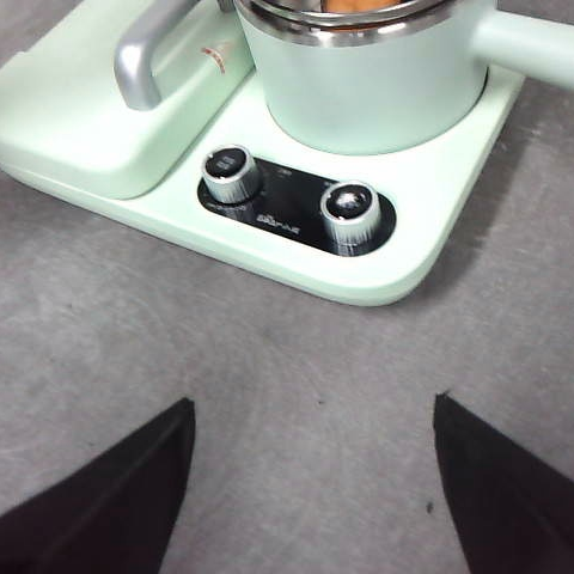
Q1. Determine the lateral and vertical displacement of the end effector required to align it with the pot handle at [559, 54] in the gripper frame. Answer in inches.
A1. Aligning the claw with the pot handle at [559, 54] in gripper coordinates takes 5 in to the right and 3 in up.

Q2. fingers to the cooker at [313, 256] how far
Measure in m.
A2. Looks like 0.19 m.

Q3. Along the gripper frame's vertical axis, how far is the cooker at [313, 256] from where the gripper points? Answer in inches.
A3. The gripper's vertical error to the cooker at [313, 256], expressed in its own frame, is 1 in down.

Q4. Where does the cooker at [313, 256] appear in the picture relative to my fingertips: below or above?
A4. In the picture, the cooker at [313, 256] is above the fingertips.

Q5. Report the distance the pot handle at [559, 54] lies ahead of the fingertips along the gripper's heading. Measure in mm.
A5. About 198 mm, forward only.

